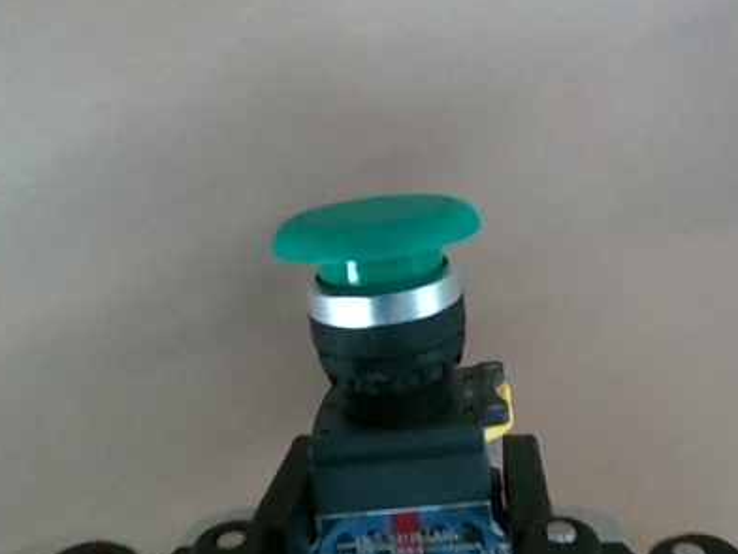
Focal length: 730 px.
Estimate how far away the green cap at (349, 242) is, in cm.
13.4
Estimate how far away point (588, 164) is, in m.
0.280
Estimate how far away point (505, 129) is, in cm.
27.5
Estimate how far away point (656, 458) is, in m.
0.318
